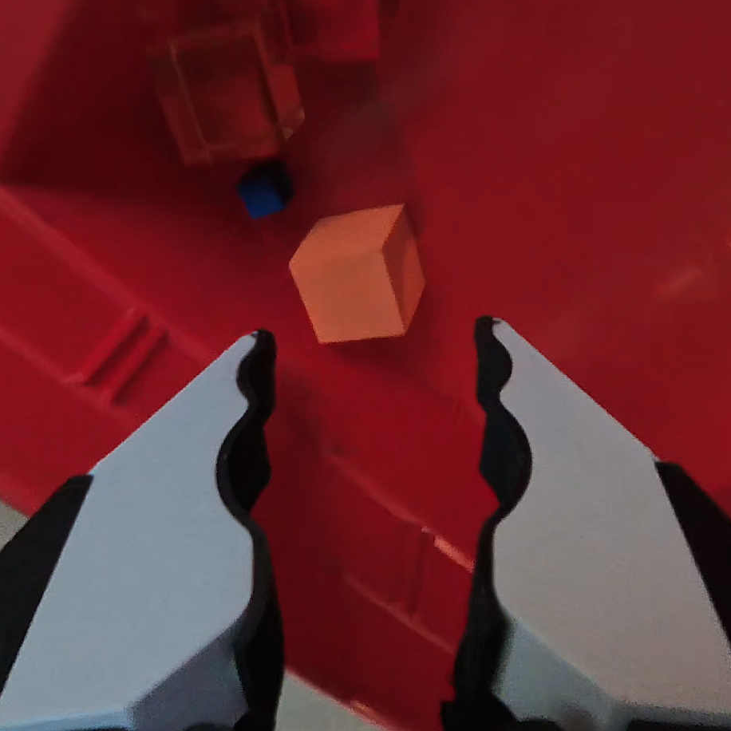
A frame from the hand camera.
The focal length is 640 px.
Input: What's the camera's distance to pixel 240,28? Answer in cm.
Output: 14.2cm
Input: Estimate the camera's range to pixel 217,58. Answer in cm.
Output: 14.0cm
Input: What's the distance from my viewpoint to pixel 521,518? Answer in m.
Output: 0.083m
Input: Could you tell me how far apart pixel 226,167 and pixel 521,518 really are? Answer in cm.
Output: 13.6cm
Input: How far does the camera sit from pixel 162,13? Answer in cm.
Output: 14.0cm
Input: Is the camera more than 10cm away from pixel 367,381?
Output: Yes
